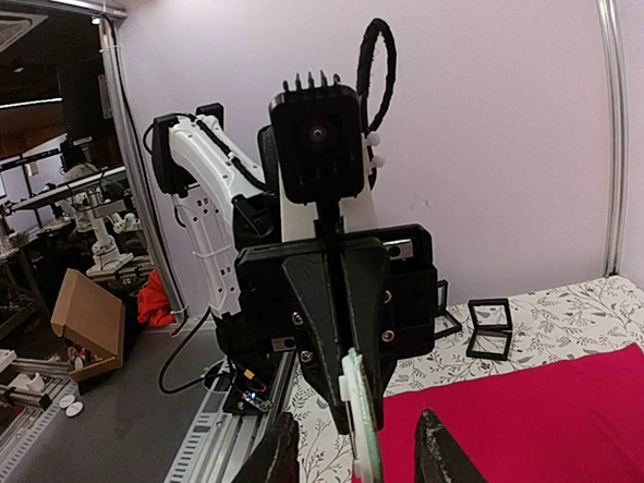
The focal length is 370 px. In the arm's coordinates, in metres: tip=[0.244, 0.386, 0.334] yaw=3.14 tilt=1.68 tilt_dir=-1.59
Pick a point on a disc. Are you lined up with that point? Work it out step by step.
Disc: at (352, 384)
Where the gripper would land if lowered straight down: (355, 427)
Offset right in the image ≈ 0.000 m
Offset up in the image ≈ 0.012 m
Image right, in the arm's axes = (cos(yaw), sin(yaw)) = (cos(3.14), sin(3.14)) = (-1.000, 0.002)
Image up, in the arm's axes = (-sin(yaw), cos(yaw)) = (-0.002, -1.000)
Move = offset right × image right + offset up × image up = 0.000 × (-1.000, 0.002) + 0.012 × (-0.002, -1.000) = (0.000, -0.012) m
Target = tip + move = (0.244, 0.386) + (0.000, -0.012) = (0.244, 0.374) m
Length of the move = √(0.000² + (-0.012)²) = 0.012 m
Lined up (within 0.02 m)? 0.012 < 0.02, so yes
